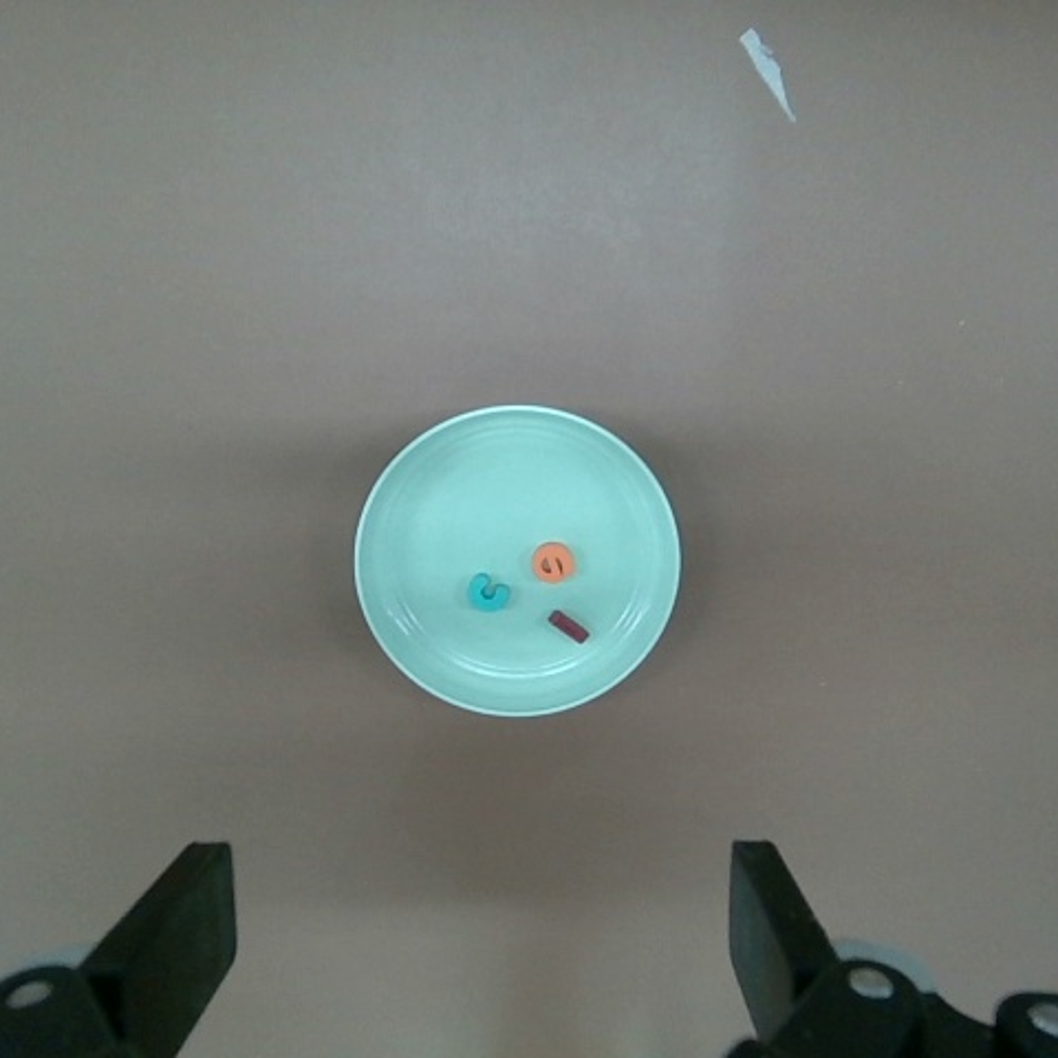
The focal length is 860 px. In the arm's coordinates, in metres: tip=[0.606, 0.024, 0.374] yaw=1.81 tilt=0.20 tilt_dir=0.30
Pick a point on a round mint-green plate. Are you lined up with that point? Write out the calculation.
Round mint-green plate: pixel (499, 483)
Going straight down, the gripper lands at: (512, 463)
Gap right in the image: about -0.008 m
Gap up in the image: about -0.012 m
Image right, in the arm's axes = (cos(yaw), sin(yaw)) = (cos(1.81), sin(1.81)) = (-0.237, 0.972)
Image up, in the arm's axes = (-sin(yaw), cos(yaw)) = (-0.972, -0.237)
Move = gap right * image right + gap up * image up = -0.008 * (-0.237, 0.972) + (-0.012) * (-0.972, -0.237) = (0.014, -0.005) m
Goal = tip + move = (0.606, 0.024) + (0.014, -0.005) = (0.620, 0.019) m
Length of the move = sqrt(0.014^2 + (-0.005)^2) = 0.015 m
Lined up (within 0.02 m)? 0.015 < 0.02, so yes
